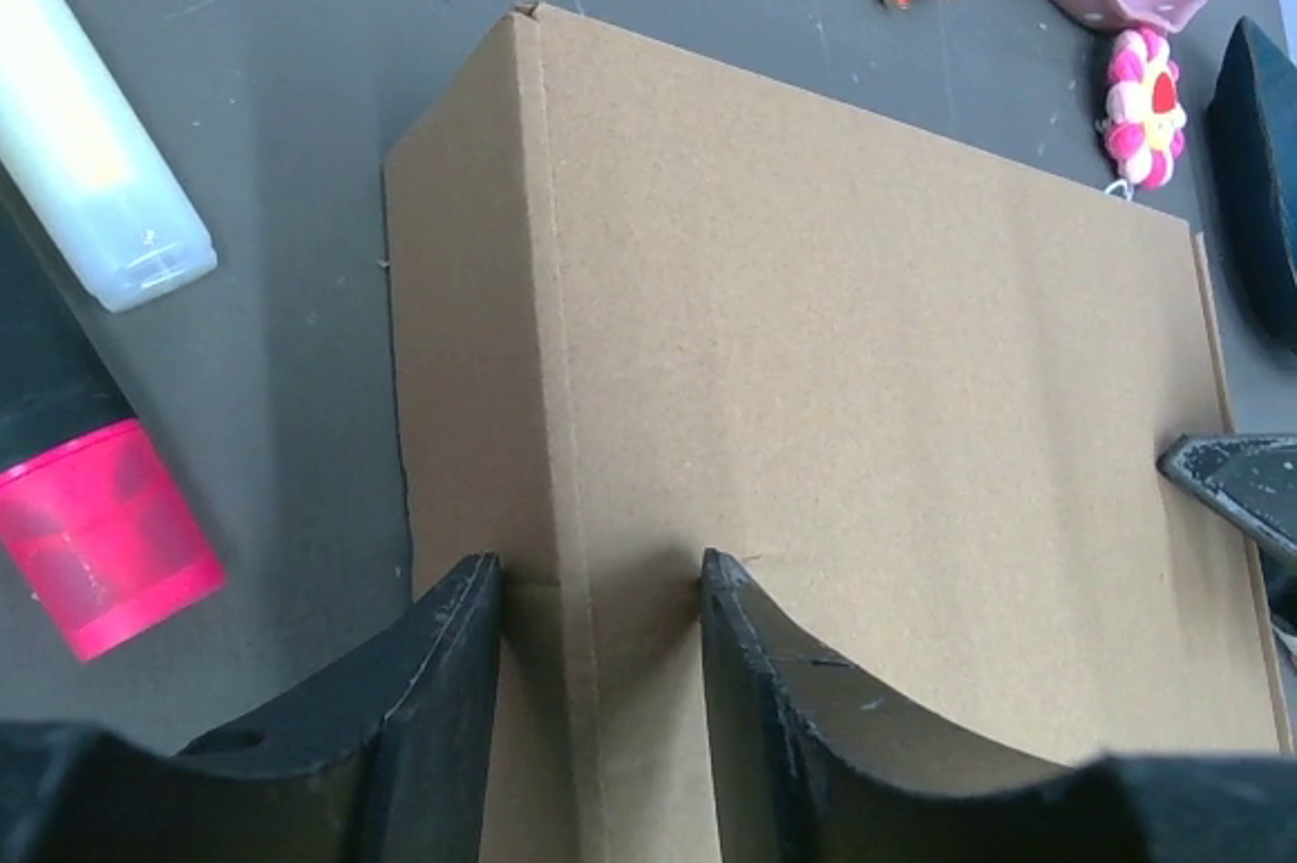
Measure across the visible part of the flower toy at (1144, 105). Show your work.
Actual size: about 6.7 cm
Opposite edges: (1138, 185), (1151, 31)
Size in pixels = sqrt((1151 - 1138)^2 + (185 - 31)^2) = 155 px
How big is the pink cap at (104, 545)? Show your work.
Actual size: about 3.1 cm
Opposite edges: (52, 452), (149, 626)
Size in pixels = sqrt((149 - 52)^2 + (626 - 452)^2) = 199 px
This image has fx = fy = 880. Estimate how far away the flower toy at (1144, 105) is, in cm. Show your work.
Distance from the camera = focal length * actual size / size in pixels = 880 * 6.7 / 155 = 38.0 cm
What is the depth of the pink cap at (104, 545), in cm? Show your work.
Distance from the camera = focal length * actual size / size in pixels = 880 * 3.1 / 199 = 13.7 cm
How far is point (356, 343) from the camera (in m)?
0.184
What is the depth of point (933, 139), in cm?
21.1
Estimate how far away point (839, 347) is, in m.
0.177
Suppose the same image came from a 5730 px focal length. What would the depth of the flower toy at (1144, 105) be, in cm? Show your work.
Distance from the camera = focal length * actual size / size in pixels = 5730 * 6.7 / 155 = 247.7 cm
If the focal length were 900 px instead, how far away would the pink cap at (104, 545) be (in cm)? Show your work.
Distance from the camera = focal length * actual size / size in pixels = 900 * 3.1 / 199 = 14.0 cm
